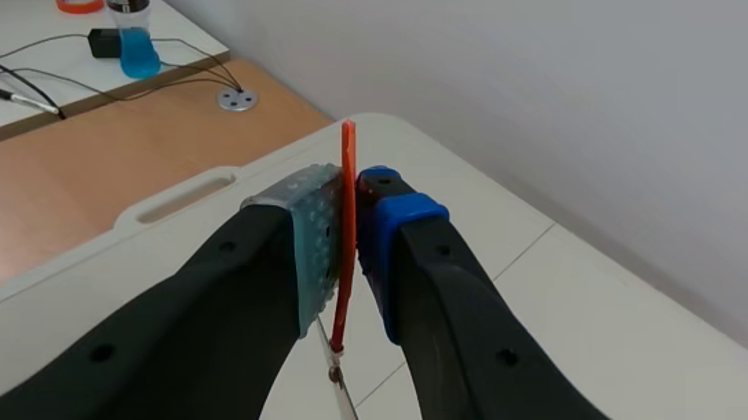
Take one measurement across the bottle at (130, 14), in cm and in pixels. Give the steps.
Physical size ≈ 6.0 cm
Edges: (114, 18), (149, 10)
Size in pixels = √((149 − 114)² + (18 − 10)²) = 36 px
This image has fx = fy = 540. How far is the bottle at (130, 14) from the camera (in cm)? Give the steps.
Depth = focal length × physical size ÷ size in pixels = 540 × 6.0 ÷ 36 = 90.0 cm
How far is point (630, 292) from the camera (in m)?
0.526
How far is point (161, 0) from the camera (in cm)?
121.2
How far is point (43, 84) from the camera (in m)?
0.933
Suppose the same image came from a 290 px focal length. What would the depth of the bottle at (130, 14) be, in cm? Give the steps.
Depth = focal length × physical size ÷ size in pixels = 290 × 6.0 ÷ 36 = 48.3 cm
